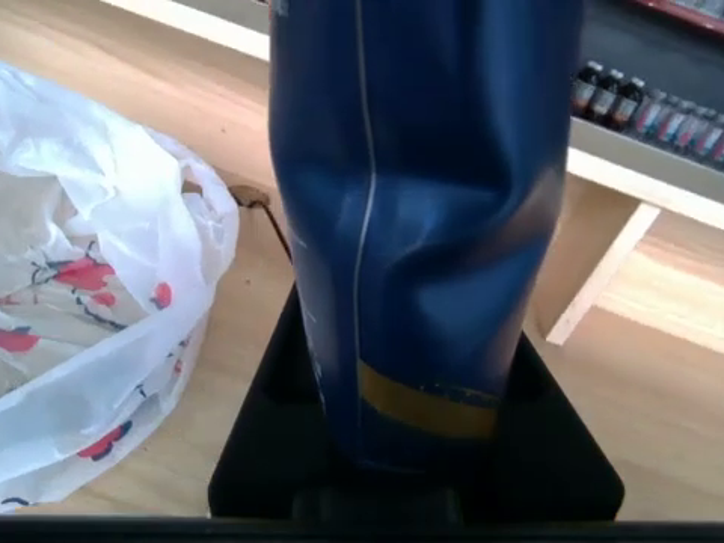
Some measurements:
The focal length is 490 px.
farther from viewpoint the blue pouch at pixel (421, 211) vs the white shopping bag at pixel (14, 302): the white shopping bag
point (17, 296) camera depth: 327 millimeters
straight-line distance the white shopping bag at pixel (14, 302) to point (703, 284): 617 millimeters
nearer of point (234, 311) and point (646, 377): point (234, 311)
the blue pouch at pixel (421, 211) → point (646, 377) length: 521 millimeters
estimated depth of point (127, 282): 359 millimeters
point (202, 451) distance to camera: 280 millimeters
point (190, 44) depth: 488 millimeters
